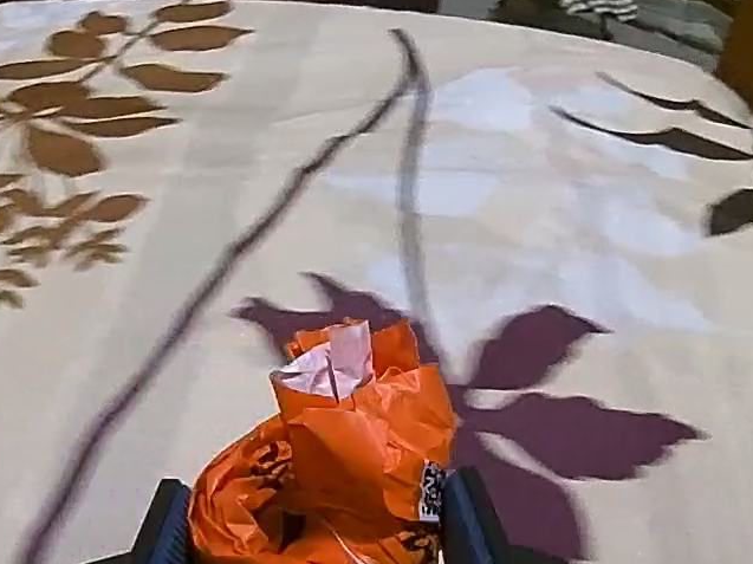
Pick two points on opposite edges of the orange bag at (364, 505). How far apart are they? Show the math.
True size ~ 3.5 cm
Edges: (254, 430), (436, 555)
Size in pixels = sqrt((436 - 254)**2 + (555 - 430)**2) = 221 px
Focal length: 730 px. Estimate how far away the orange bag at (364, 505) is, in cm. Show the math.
Distance from the camera = focal length * true size / size in pixels = 730 * 3.5 / 221 = 11.6 cm
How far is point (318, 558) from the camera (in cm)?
10.2
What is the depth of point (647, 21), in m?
1.970
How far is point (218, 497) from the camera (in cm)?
10.8
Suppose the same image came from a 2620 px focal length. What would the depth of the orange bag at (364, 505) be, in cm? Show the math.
Distance from the camera = focal length * true size / size in pixels = 2620 * 3.5 / 221 = 41.5 cm
